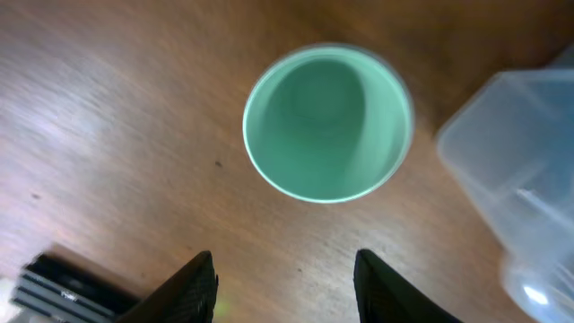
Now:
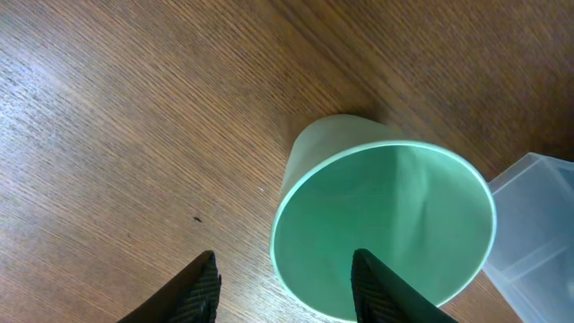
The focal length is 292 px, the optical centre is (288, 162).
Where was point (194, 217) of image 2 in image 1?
[215, 163]
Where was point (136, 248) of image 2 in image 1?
[176, 193]
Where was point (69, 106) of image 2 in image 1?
[116, 83]
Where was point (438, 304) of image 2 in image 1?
[379, 181]
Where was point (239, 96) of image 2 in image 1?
[234, 58]
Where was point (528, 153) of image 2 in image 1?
[495, 74]
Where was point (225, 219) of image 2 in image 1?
[239, 162]
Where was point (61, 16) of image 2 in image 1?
[104, 17]
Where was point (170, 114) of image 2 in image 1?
[186, 79]
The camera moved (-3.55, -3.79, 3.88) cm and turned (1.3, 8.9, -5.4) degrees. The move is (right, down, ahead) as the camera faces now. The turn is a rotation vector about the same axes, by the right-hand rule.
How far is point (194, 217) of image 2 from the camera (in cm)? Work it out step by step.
Match in image 1: (215, 163)
Lens distortion: small
With the camera's turn undone = (215, 163) rotated by (-1.3, -8.9, 5.4) degrees = (164, 160)
Disparity in y = 160 − 217 = -57 px
Pixels from centre = 160 − 162 = -2 px
Depth = (focal length × move down − pixels from centre × move ahead) ÷ disparity = (292 × (-3.79) − (-2) × 3.88) ÷ (-57) = (-1106.68 − (-7.76)) ÷ (-57) = -1098.92 ÷ (-57) = 19.3 cm
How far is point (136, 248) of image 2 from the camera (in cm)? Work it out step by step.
Match in image 1: (176, 193)
Lens distortion: small
With the camera's turn undone = (176, 193) rotated by (-1.3, -8.9, 5.4) degrees = (117, 189)
Disparity in y = 189 − 248 = -59 px
Pixels from centre = 189 − 162 = 27 px
Depth = (focal length × move down − pixels from centre × move ahead) ÷ disparity = (292 × (-3.79) − 27 × 3.88) ÷ (-59) = (-1106.68 − 104.76) ÷ (-59) = -1211.44 ÷ (-59) = 20.5 cm
